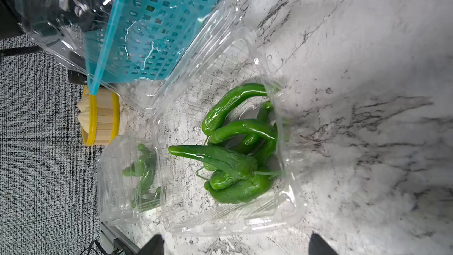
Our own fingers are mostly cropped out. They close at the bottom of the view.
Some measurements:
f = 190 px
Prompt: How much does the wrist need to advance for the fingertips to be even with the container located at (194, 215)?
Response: Measured along the approach axis, the fingertips are short of the container located at (194, 215) by 13.2 cm.

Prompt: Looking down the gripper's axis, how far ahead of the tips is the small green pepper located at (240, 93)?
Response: Depth-wise, along the approach, the small green pepper located at (240, 93) lies in front of the fingers by 12.2 cm.

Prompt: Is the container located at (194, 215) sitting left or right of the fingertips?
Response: Relative to my fingers, the container located at (194, 215) is on my left.

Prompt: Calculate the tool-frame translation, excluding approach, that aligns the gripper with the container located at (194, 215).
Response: The sideways and vertical offset from the gripper's axis to the container located at (194, 215) is 6.2 cm left and 12.2 cm down.

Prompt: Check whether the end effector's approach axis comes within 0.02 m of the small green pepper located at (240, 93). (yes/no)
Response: no

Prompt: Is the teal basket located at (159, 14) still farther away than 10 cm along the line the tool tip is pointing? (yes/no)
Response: yes

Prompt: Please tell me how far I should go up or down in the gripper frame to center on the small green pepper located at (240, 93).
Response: The TCP, moving up or down in the end effector's frame to center on the small green pepper located at (240, 93), needs to go 4.5 cm up.

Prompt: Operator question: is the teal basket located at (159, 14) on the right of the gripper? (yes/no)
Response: no

